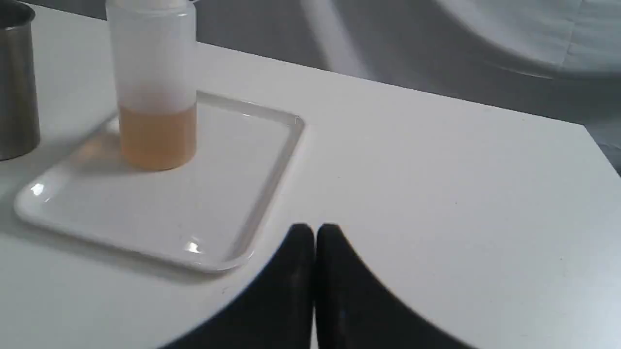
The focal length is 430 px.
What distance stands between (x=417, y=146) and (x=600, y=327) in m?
0.276

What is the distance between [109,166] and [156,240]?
0.354 ft

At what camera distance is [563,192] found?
0.533 metres

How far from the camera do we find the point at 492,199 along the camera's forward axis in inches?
19.27

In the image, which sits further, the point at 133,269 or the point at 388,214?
the point at 388,214

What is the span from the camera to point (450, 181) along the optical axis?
505 millimetres

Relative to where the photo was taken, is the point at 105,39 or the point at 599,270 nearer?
the point at 599,270

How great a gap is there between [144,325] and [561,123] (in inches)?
27.37

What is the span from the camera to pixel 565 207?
0.505 meters

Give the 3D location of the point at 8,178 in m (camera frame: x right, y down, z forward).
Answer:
(-0.257, 0.013, 0.369)

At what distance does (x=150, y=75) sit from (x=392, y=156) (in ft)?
0.958

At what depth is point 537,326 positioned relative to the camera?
350 mm

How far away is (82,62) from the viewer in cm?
57.0

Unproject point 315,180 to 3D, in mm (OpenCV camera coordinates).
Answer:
(4, 18, 454)

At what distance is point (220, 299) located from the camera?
31.2 cm

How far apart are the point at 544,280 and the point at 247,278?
0.882 ft

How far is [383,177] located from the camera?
1.589ft

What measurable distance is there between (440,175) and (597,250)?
173 millimetres

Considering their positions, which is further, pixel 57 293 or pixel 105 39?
pixel 105 39

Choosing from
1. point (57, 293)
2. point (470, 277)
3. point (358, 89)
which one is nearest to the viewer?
point (57, 293)

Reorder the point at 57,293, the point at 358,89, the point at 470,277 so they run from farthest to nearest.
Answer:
the point at 358,89 → the point at 470,277 → the point at 57,293

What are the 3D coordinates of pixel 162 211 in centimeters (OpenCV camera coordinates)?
(-12.8, 4.1, 37.2)

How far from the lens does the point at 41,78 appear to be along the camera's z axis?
516mm
